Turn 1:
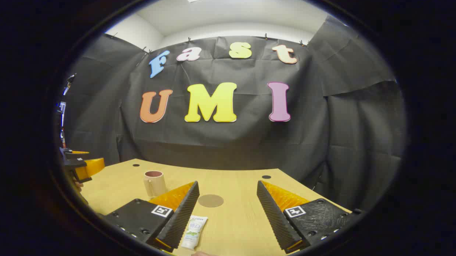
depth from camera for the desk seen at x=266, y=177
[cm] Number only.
55.4
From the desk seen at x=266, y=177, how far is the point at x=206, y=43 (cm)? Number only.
129.8
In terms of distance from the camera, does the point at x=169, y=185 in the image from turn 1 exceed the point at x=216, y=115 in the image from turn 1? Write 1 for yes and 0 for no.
0
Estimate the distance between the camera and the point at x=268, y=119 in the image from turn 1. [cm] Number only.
67.2
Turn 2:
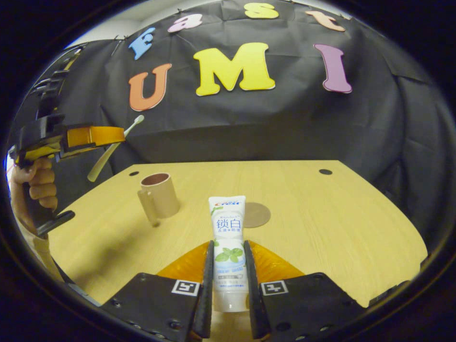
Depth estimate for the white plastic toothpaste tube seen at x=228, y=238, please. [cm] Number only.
12.6
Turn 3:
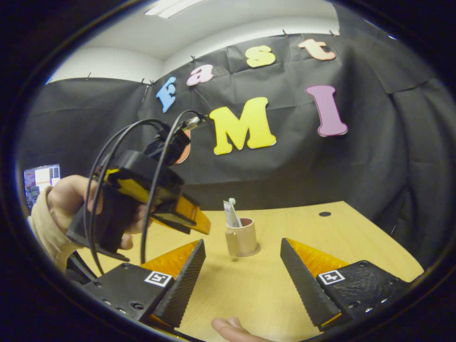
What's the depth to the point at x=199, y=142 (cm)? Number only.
86.8
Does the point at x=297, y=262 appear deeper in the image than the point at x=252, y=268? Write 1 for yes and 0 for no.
0
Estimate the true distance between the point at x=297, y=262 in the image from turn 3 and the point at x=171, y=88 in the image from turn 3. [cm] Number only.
136.4
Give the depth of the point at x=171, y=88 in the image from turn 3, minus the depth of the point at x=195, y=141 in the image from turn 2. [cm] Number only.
32.9
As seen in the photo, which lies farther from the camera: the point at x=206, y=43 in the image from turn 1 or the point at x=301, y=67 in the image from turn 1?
point at x=206, y=43 in the image from turn 1
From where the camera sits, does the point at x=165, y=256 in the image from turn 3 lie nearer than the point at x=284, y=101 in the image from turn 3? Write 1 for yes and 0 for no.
1
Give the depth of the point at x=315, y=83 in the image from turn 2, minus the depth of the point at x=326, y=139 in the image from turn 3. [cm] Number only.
-11.8
